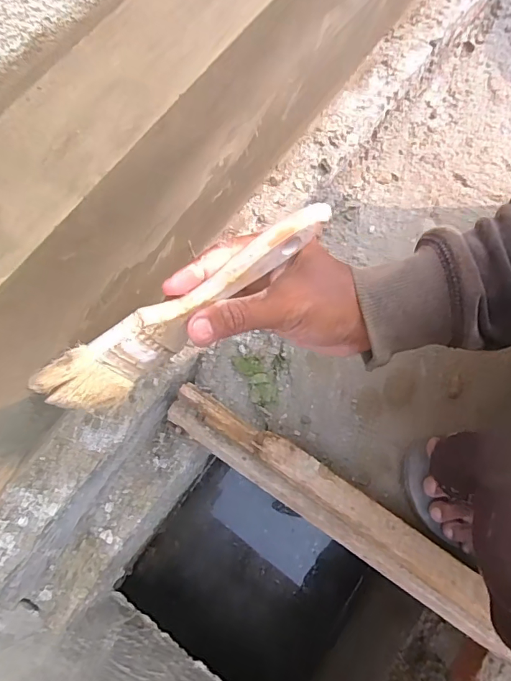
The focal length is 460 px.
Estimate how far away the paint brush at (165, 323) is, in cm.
27.2
